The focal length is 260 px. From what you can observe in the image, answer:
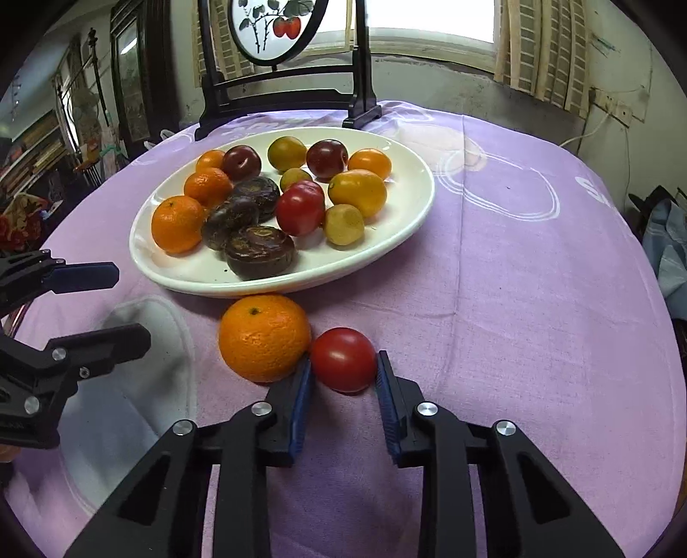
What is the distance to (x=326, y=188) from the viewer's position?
0.23 meters

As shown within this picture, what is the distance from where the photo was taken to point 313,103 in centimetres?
37.8

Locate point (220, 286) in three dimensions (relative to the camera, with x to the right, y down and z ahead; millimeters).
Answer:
(-59, -3, 115)

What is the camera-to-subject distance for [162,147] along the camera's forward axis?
1.314 ft

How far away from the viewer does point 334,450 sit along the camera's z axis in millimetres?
102

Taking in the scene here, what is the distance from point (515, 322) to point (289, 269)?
140 mm

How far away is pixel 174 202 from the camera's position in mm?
155

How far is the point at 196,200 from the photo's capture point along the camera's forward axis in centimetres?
17.8

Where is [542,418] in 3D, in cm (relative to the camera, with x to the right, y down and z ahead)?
(10.1, 6.4, 9.5)

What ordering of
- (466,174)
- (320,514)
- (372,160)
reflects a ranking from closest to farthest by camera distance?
1. (320,514)
2. (372,160)
3. (466,174)

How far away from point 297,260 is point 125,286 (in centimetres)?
15.8

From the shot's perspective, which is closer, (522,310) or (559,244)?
(522,310)

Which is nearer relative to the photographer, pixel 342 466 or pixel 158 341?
pixel 342 466

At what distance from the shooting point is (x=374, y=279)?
0.528 feet

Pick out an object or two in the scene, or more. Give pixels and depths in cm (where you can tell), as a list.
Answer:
- white plate [386, 232]
- black-framed standing screen [279, 25]
- red tomato [343, 358]: 10.7 cm

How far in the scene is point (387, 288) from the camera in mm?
156

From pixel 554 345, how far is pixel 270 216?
0.22 metres

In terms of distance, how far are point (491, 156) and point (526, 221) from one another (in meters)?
0.14
